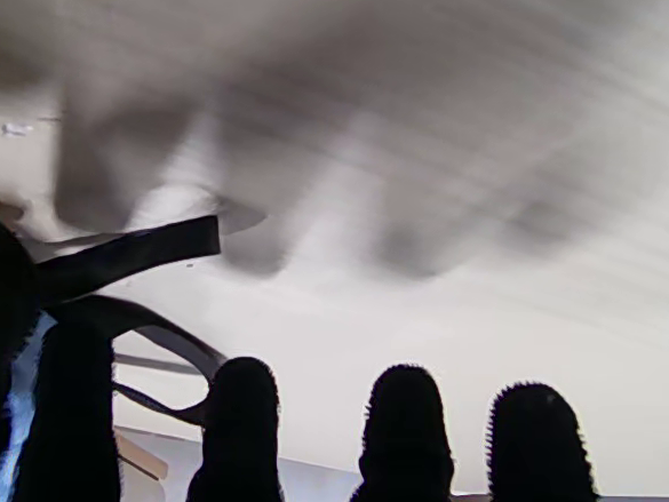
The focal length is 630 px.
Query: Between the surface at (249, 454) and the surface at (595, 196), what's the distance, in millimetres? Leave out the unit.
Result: 86
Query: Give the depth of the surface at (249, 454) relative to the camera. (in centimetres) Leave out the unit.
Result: 13.1
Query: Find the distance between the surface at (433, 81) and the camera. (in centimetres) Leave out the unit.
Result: 10.0
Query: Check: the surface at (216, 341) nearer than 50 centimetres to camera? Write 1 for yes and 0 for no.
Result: 1
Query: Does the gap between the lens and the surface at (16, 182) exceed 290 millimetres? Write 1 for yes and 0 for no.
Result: 0
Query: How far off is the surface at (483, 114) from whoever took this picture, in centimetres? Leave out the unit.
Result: 10.7
